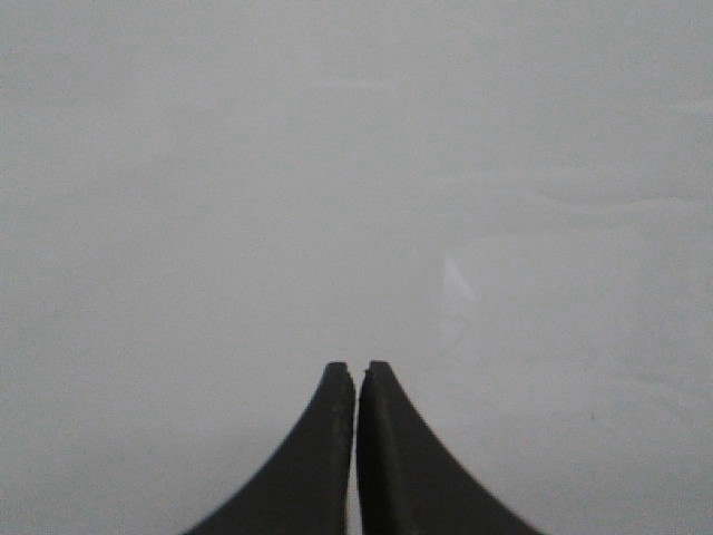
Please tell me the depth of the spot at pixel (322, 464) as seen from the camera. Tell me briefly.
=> 7.6 centimetres, roughly.
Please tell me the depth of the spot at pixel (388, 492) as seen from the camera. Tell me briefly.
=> 7.1 centimetres, roughly.
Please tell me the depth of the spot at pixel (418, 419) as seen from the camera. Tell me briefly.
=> 9.0 centimetres, roughly.
